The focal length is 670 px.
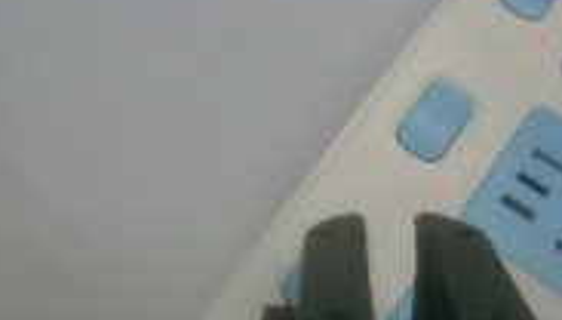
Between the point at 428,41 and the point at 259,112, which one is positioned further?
the point at 259,112

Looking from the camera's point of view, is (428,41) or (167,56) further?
(167,56)

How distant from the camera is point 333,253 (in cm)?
9.2

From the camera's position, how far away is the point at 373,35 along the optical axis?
0.616ft

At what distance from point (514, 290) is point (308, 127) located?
4.24 inches

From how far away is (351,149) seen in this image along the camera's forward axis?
148 millimetres

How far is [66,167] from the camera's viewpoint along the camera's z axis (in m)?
0.18

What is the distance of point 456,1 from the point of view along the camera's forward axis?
15.8 cm

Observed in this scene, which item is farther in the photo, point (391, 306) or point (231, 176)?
point (231, 176)

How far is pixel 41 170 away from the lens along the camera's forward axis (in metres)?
0.18

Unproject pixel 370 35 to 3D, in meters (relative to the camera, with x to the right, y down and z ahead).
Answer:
(0.025, -0.034, 0.188)

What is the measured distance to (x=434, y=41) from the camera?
0.15 m

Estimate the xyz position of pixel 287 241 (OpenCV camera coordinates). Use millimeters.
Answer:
(2, 17, 142)

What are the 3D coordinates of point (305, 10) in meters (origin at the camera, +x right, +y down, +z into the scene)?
(0.007, -0.041, 0.191)

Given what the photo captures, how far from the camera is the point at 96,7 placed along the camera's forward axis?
0.20m

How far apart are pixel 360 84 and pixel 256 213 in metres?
0.04

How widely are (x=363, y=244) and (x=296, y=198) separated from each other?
0.05 meters

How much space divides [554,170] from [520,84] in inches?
0.84

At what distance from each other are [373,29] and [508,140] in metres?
0.06

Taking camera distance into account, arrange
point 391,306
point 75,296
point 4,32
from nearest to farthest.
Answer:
point 391,306
point 75,296
point 4,32

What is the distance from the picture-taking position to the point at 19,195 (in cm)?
17.9

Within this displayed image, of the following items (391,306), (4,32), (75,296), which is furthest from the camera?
(4,32)
